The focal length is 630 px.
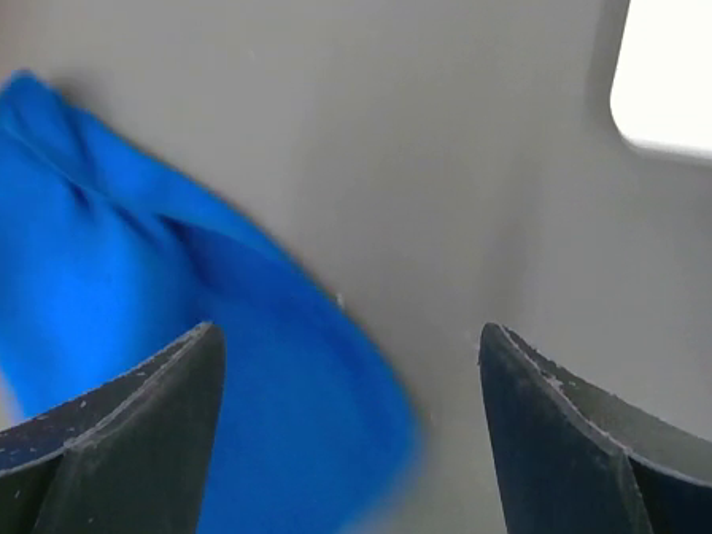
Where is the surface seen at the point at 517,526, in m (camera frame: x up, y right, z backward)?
(-0.048, 0.030, -0.116)

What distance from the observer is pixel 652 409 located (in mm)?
282

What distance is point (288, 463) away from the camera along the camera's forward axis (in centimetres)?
33.7

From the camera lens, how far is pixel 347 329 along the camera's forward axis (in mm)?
329

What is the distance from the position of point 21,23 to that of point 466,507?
43.2 centimetres

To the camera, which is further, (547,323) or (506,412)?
(547,323)

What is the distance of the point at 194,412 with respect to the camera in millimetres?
121

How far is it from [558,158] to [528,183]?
0.019 m

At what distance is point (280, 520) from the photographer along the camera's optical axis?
13.25 inches

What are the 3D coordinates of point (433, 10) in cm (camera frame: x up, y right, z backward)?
(13.9, 4.2, -33.1)

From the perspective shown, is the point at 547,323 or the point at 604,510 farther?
the point at 547,323

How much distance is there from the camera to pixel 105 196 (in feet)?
1.263

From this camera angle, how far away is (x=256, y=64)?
0.368 metres

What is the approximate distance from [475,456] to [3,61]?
1.355 ft

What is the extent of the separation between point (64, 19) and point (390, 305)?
30.4 centimetres

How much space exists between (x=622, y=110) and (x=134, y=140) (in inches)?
11.31

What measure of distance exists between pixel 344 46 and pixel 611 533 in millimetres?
318

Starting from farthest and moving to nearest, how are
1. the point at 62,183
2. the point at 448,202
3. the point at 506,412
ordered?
the point at 62,183 > the point at 448,202 > the point at 506,412

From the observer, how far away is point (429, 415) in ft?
1.043

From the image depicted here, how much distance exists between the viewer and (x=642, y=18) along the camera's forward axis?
10.54 inches

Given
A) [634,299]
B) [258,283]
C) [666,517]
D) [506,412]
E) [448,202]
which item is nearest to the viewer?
[666,517]

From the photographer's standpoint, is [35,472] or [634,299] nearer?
[35,472]

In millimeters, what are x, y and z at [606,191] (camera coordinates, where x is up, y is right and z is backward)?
(36, 120, -295)
